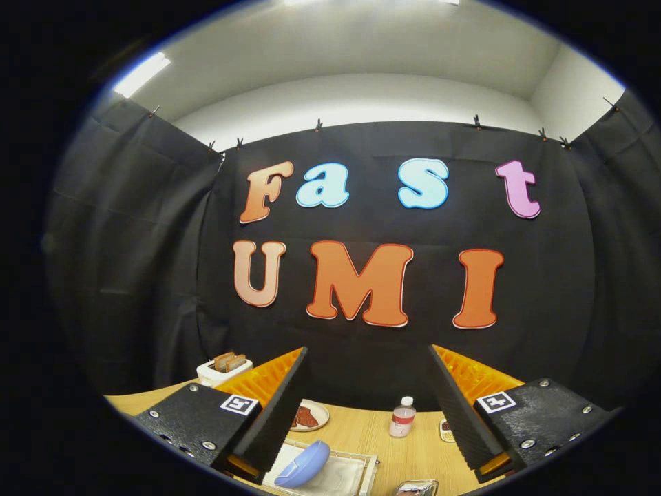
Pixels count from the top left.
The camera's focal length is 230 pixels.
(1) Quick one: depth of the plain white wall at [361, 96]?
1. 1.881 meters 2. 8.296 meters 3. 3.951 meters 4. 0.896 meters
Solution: 4.
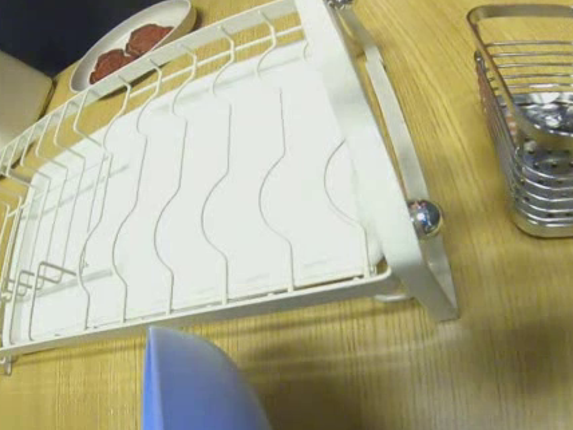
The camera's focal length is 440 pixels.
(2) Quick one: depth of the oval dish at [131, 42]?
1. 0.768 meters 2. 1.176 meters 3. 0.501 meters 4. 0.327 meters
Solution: 3.
